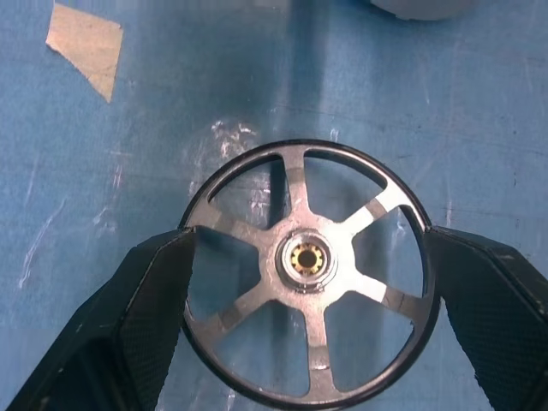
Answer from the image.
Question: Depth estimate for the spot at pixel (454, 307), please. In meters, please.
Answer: About 0.087 m.

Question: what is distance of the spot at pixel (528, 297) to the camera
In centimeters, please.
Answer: About 6.2 cm.

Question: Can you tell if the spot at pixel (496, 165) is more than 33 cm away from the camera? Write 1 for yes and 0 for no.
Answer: 0

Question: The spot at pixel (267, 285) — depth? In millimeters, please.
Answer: About 105 mm.

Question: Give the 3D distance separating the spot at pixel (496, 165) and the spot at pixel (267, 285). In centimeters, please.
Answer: About 12.7 cm.

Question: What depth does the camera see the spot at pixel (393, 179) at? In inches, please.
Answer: About 4.3 in.

